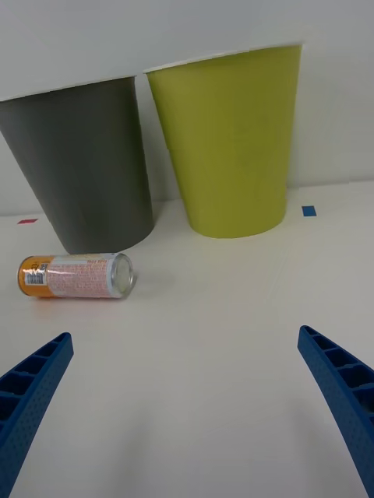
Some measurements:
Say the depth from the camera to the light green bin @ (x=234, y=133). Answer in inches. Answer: 14.2 in.
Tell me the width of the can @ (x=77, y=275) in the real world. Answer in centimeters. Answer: 5.1 cm.
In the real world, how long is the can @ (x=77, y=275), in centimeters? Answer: 14.1 cm.
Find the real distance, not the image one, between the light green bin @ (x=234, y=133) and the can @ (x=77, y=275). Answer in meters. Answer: 0.246 m.
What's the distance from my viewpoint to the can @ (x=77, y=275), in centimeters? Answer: 34.7 cm.
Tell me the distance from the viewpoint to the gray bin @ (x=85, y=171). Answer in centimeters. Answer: 39.4 cm.
